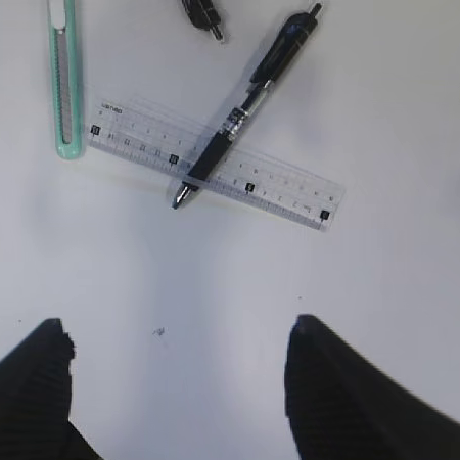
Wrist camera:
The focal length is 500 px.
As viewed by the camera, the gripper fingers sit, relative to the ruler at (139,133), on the right.
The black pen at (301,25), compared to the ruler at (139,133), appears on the right side in the image.
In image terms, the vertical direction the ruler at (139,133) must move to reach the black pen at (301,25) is up.
